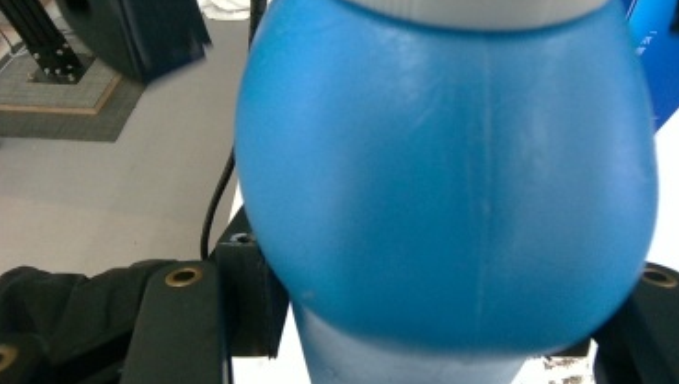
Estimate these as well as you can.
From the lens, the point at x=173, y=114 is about 136 centimetres away.
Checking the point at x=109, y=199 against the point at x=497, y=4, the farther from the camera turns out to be the point at x=109, y=199.
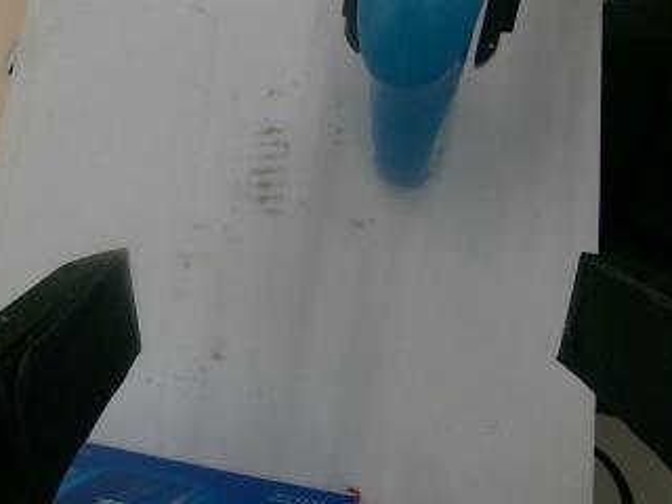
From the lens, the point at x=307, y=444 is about 32 centimetres away.
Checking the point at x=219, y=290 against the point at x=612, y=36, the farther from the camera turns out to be the point at x=612, y=36.
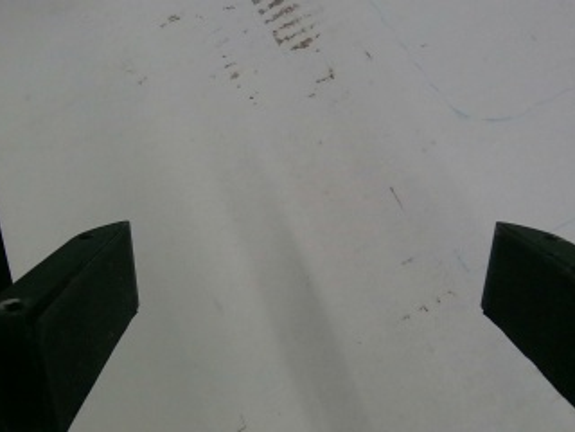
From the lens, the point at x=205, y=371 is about 21 centimetres away.
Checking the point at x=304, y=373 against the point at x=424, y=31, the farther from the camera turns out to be the point at x=424, y=31.
